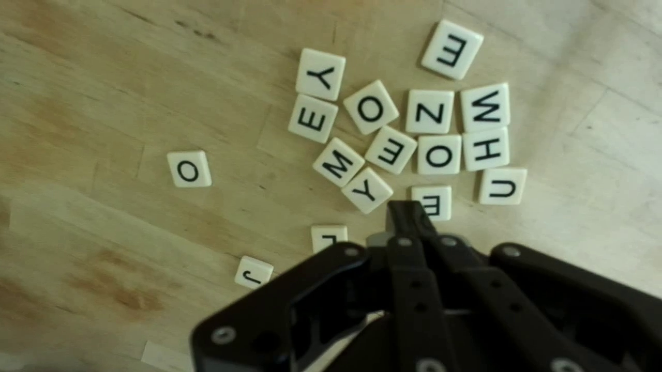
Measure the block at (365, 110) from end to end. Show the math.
True size ≈ 1.9 cm
Edge pixels: (352, 119), (390, 97)
Apparent size = √((390 − 352)² + (119 − 97)²) = 44 px
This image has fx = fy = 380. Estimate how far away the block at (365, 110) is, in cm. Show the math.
Depth = focal length × true size / apparent size = 380 × 1.9 / 44 = 16.4 cm
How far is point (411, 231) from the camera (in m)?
0.139
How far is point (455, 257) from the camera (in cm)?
11.8
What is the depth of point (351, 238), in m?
0.202
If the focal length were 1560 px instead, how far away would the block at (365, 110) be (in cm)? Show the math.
Depth = focal length × true size / apparent size = 1560 × 1.9 / 44 = 67.4 cm
